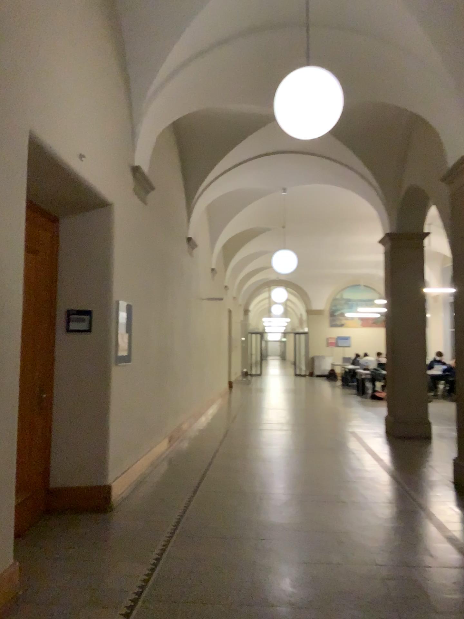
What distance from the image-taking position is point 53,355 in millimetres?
4512

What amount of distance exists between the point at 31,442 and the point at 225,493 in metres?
1.77

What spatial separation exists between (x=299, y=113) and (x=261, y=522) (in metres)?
3.07

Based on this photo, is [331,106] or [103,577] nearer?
[103,577]

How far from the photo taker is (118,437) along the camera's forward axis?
480cm

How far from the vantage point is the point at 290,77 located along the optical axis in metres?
3.59

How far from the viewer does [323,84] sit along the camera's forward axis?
364 centimetres

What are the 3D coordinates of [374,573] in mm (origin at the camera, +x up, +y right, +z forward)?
(-1661, 883, 3189)

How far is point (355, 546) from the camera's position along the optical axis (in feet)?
11.8

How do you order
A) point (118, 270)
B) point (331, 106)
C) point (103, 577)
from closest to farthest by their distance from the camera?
point (103, 577) → point (331, 106) → point (118, 270)

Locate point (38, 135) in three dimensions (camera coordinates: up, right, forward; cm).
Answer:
(103, -119, 320)

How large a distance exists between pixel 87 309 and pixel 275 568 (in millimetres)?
2603

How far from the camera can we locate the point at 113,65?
16.2 feet

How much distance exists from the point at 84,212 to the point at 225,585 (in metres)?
3.20

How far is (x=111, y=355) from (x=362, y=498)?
101 inches

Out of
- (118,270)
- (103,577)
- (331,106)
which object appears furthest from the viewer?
(118,270)

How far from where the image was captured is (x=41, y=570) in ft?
10.6

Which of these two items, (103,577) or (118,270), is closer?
(103,577)

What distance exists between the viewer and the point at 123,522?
4043mm

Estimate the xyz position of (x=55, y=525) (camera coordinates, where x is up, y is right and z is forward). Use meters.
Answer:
(-1.72, -1.36, 4.02)

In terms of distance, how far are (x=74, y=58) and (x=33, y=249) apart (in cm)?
149

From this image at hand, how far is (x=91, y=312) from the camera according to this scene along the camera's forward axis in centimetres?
460
